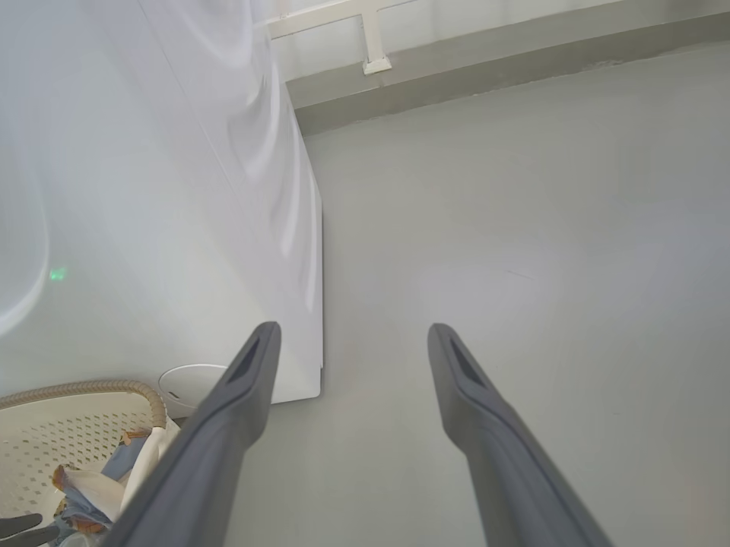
How far back from the lens is the wall skirting near (504, 64)? Approximately 77.2 cm
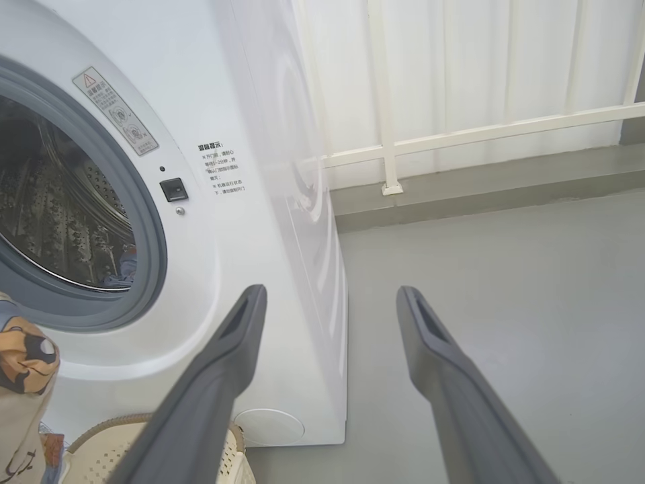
How far back from the lens is the white railing near (531, 124)? Approximately 91.0 cm
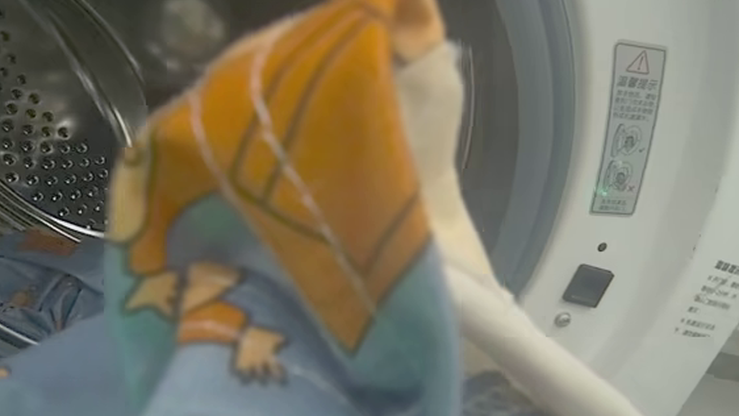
How far back from the lens is the drum near (62, 38)? Approximately 49.9 cm
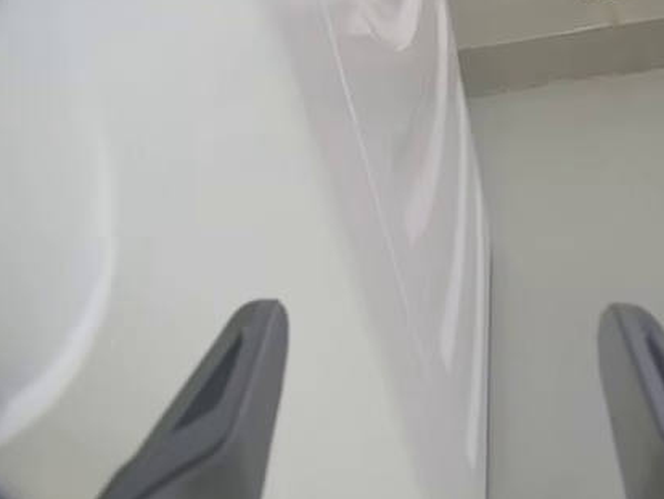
How far back from the lens is pixel (58, 31)? Approximately 25.7 cm
